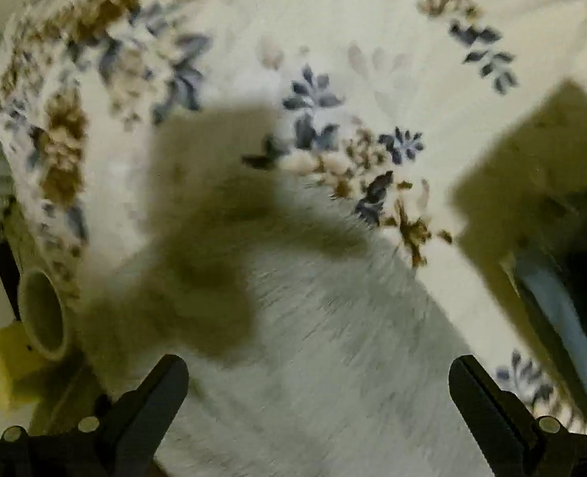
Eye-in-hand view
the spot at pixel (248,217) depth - 25 cm
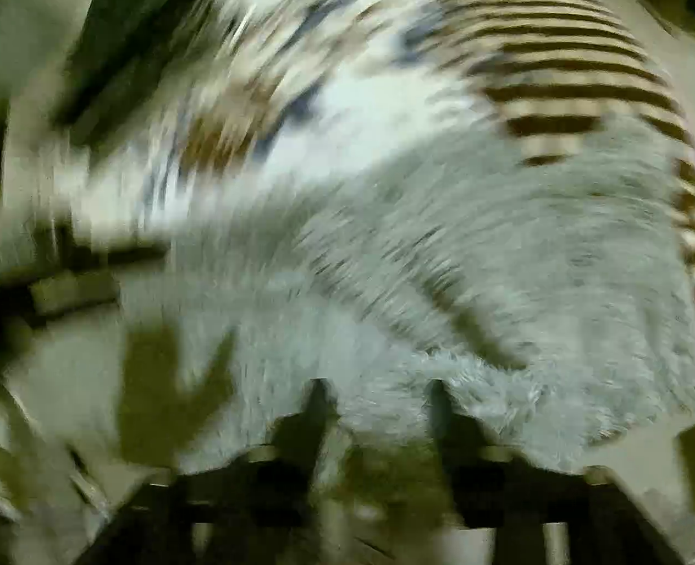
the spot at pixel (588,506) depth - 5 cm
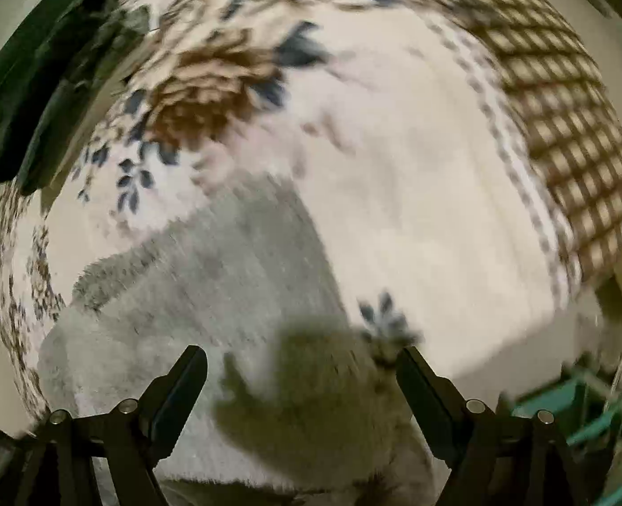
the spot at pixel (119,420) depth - 5 cm
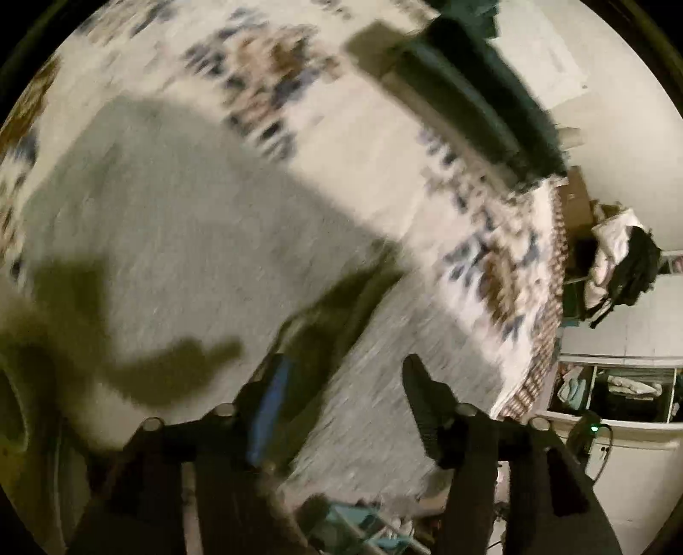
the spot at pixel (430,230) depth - 32 cm
